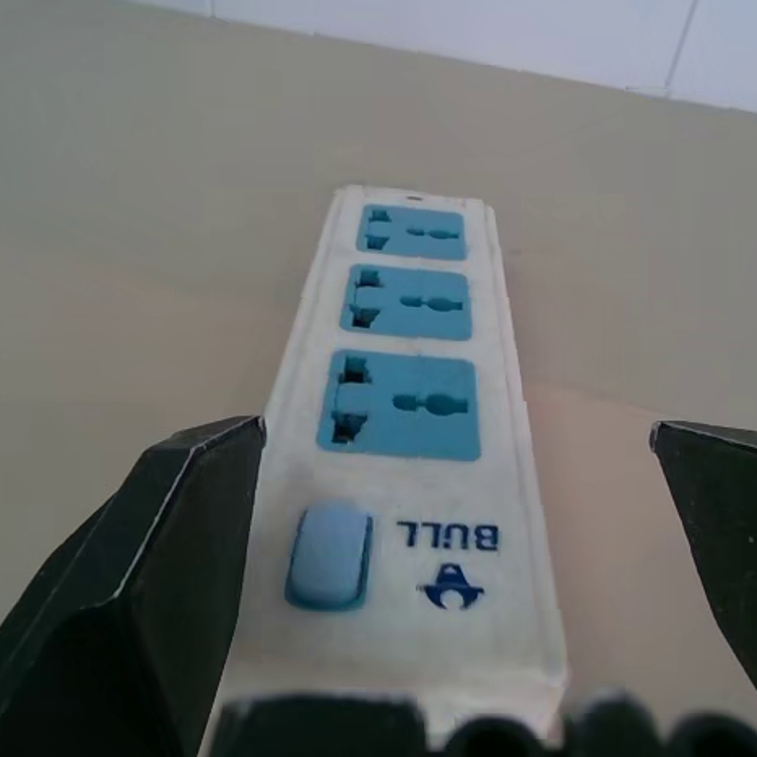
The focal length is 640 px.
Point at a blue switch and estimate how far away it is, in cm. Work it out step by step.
Pixel: (332, 538)
Opposite edges: (292, 552), (368, 560)
Apparent size = √((368 - 292)² + (560 - 552)²) = 76 px
Actual size ≈ 1.3 cm
Depth = focal length · actual size / apparent size = 640 · 1.3 / 76 = 10.9 cm
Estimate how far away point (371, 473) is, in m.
0.127
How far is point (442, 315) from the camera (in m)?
0.172
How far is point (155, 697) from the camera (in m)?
0.062
